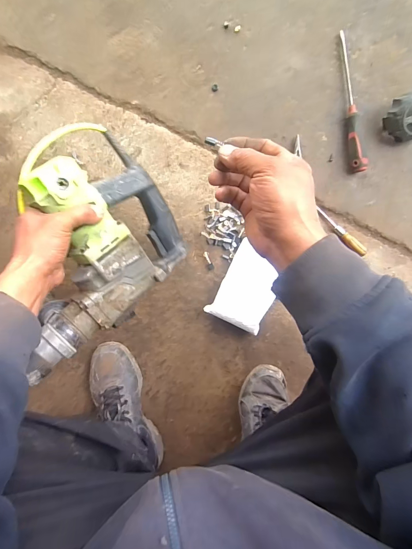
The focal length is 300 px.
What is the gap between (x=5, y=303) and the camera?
1.081 feet

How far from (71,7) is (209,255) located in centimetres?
56.4

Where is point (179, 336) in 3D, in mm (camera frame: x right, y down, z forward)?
(-58, 138, 664)

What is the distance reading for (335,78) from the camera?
1.978ft

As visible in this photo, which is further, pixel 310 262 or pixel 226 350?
pixel 226 350

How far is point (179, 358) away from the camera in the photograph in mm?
671

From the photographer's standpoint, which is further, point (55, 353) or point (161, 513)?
point (55, 353)

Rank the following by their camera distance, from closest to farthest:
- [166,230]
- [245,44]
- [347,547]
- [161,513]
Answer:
[347,547] < [161,513] < [166,230] < [245,44]

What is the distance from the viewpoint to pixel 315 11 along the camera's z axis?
587 mm

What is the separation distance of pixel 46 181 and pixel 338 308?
37.3 cm

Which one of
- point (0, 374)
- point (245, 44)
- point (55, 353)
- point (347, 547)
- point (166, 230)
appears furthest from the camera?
point (245, 44)

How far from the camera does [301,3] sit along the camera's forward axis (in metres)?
0.586

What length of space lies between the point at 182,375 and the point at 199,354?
0.212 feet

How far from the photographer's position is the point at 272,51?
1.952ft

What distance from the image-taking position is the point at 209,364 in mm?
674

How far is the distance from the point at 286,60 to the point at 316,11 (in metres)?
0.107

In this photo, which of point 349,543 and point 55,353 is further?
point 55,353

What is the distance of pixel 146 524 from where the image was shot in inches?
9.61

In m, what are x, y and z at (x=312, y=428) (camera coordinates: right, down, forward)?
(0.119, 0.173, 0.336)

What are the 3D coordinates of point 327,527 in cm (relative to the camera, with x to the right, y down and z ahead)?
(9.0, 18.7, 22.2)

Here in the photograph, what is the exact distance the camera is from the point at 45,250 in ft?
1.203

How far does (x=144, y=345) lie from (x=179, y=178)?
1.229ft

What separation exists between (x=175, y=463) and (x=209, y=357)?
256 mm
